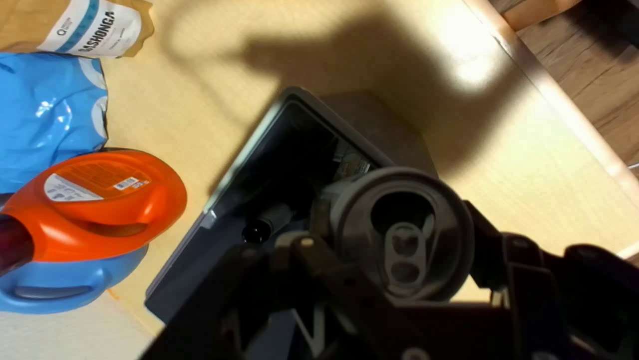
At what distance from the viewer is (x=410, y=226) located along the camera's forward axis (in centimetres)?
13.9

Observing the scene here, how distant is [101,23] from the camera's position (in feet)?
1.739

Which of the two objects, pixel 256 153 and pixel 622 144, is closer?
pixel 256 153

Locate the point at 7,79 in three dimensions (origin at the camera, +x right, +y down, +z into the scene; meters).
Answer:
(-0.470, -0.151, 0.546)

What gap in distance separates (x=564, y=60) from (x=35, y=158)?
4.668 ft

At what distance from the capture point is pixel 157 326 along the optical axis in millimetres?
798

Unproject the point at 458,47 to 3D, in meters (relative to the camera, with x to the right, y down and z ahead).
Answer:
(0.188, -0.186, 0.511)

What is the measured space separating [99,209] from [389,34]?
0.495 m

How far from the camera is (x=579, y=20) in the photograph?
113.1 centimetres

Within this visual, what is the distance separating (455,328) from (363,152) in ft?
0.459

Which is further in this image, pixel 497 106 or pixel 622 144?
pixel 622 144

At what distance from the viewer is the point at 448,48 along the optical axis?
514 mm

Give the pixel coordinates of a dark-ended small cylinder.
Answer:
[272, 219]

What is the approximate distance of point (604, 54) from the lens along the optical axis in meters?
1.147

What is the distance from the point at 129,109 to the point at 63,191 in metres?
0.196

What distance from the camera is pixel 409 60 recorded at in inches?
20.87

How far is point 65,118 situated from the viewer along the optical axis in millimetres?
613

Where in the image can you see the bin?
(194, 275)

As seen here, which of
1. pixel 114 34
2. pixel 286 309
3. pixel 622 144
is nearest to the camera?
pixel 286 309
